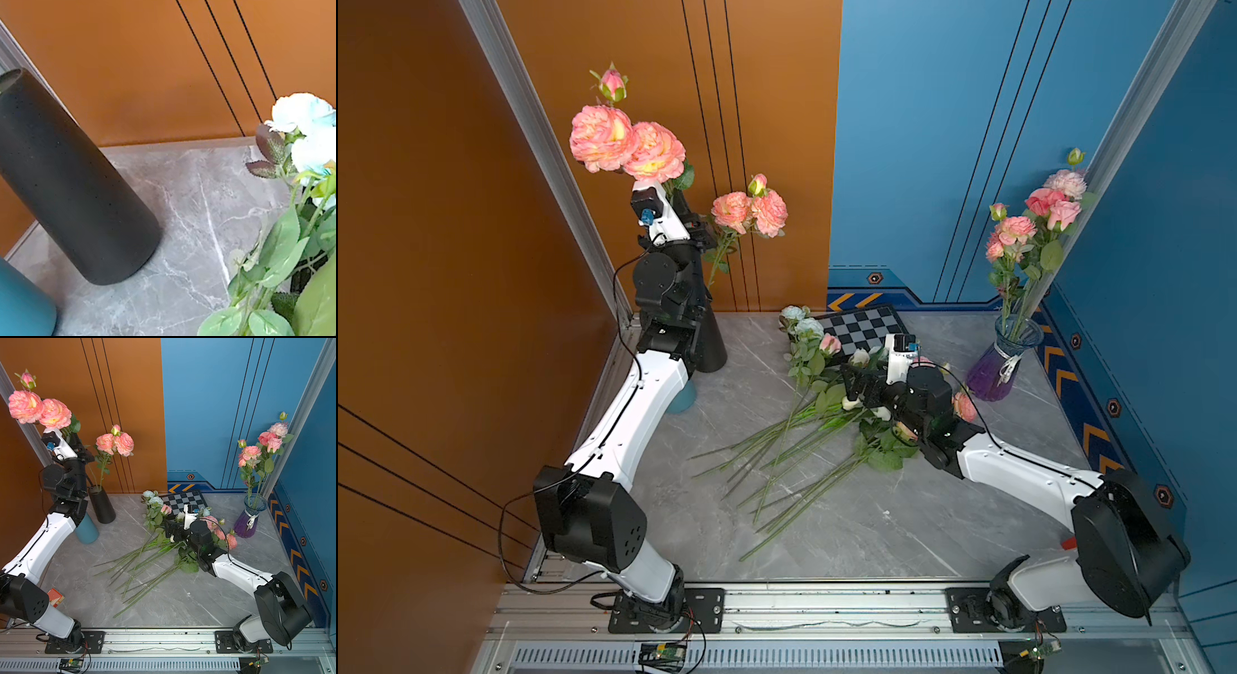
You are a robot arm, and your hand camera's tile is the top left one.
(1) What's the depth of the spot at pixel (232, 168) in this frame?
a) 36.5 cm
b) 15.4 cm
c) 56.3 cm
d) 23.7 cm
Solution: c
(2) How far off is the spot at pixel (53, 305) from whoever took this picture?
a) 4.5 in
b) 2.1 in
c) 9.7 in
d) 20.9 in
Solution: d
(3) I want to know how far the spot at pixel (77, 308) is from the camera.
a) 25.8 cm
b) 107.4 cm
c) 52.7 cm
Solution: c
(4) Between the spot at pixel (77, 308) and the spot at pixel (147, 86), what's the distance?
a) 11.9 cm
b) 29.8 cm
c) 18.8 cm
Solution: b
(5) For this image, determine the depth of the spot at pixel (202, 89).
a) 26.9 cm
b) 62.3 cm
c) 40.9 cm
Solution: b
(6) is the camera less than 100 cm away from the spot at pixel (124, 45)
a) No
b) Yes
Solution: b
